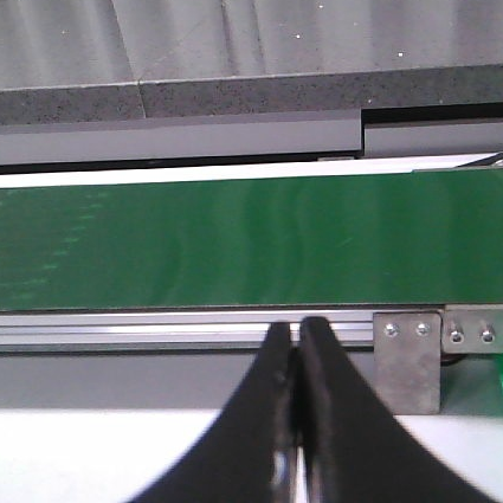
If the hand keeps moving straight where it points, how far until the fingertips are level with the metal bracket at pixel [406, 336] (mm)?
153 mm
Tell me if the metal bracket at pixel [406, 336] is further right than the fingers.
yes
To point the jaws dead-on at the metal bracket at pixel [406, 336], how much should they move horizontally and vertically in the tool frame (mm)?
right by 53 mm, down by 93 mm
